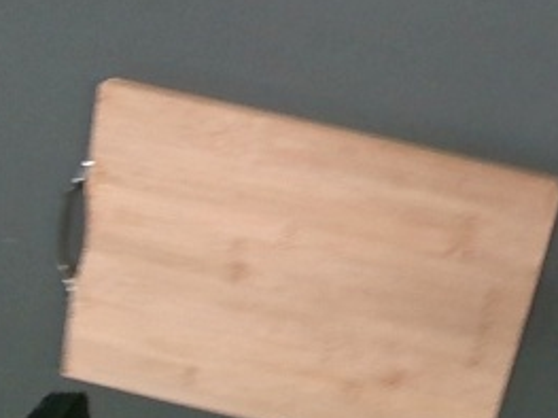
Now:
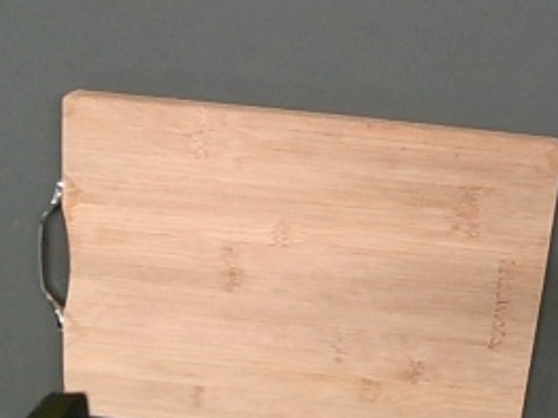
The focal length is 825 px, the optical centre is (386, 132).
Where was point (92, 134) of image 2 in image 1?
[123, 121]
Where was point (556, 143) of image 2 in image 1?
[556, 183]
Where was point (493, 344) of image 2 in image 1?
[472, 362]
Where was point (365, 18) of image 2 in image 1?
[393, 45]
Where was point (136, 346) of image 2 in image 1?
[138, 323]
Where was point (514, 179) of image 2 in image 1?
[512, 212]
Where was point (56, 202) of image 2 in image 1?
[80, 180]
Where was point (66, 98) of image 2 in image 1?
[103, 84]
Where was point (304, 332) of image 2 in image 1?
[297, 329]
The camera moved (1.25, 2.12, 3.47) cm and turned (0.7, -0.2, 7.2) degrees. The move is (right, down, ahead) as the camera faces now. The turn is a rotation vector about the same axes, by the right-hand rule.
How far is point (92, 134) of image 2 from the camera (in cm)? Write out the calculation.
Same point in image 1: (123, 121)
Lens distortion: small
With the camera's turn undone = (123, 121) rotated by (-0.7, 0.2, -7.2) degrees = (127, 164)
Disparity in x = 127 - 92 = 35 px
Pixels from centre = 127 - 386 = -259 px
Depth = (focal length * move right - pixels from centre * move ahead) / disparity = (825 * 1.25 - (-259) * 3.47) / 35 = (1031.25 - (-898.73)) / 35 = 1929.98 / 35 = 55.1 cm
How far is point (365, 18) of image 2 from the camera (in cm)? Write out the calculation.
Same point in image 1: (393, 45)
Lens distortion: small
With the camera's turn undone = (393, 45) rotated by (-0.7, 0.2, -7.2) degrees = (386, 55)
Disparity in y = 55 - 18 = 37 px
Pixels from centre = 55 - 132 = -77 px
Depth = (focal length * move down - pixels from centre * move ahead) / disparity = (825 * 2.12 - (-77) * 3.47) / 37 = (1749 - (-267.19)) / 37 = 2016.19 / 37 = 54.5 cm
